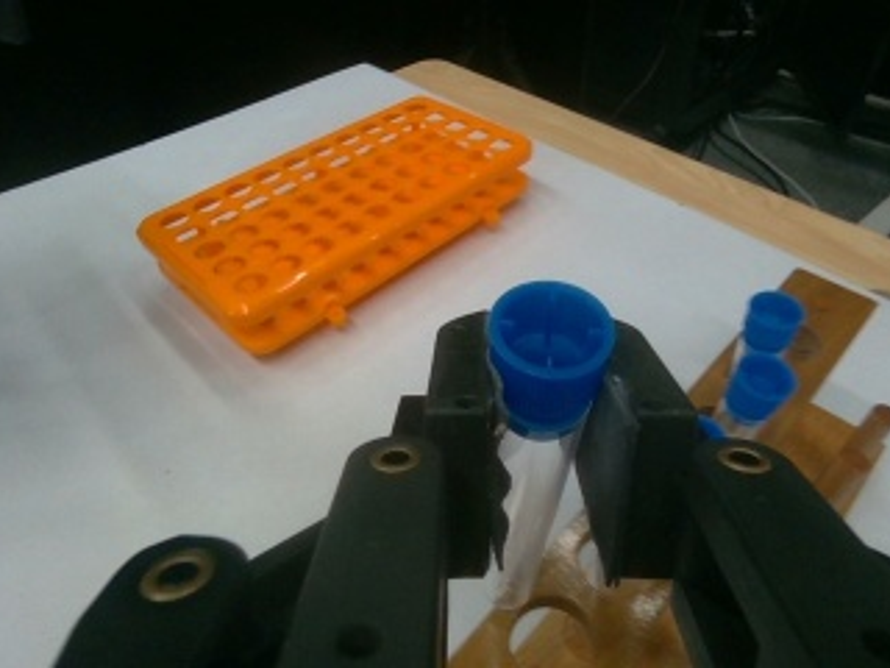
The real-world length of the orange rack comes to approximately 9.5 inches.
The distance between the lens and the blue-capped test tube at column 552, row 327 is 3.7 inches.
